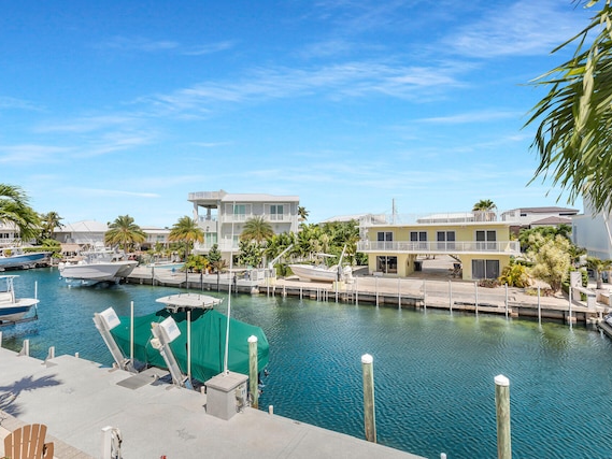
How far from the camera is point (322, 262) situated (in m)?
44.8

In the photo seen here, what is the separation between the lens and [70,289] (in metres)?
41.3

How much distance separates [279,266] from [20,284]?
107 ft

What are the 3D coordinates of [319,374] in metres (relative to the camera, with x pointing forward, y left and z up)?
(15.82, -0.62, -6.37)

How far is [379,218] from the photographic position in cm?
4106

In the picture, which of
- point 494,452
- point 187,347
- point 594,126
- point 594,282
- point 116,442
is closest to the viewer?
point 594,126

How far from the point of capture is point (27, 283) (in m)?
46.9

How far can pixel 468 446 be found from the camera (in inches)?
411

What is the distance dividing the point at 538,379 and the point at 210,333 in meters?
13.5

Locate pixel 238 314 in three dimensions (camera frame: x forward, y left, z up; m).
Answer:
(28.10, 5.23, -6.58)

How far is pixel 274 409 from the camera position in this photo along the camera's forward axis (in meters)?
12.8

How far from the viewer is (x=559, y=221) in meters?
63.8

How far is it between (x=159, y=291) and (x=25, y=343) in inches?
947

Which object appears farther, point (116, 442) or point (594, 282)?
point (594, 282)

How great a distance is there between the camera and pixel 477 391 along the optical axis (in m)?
13.8

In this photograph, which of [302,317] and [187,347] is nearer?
[187,347]

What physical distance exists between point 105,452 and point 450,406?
1071cm

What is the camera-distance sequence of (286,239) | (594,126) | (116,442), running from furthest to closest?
(286,239) → (116,442) → (594,126)

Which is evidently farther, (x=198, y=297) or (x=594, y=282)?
(x=594, y=282)

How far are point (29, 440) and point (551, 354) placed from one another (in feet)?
67.7

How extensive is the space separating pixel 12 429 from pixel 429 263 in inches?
2038

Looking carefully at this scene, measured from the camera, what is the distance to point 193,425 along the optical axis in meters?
9.40

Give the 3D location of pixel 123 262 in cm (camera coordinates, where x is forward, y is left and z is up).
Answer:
(4285, 2138, -391)
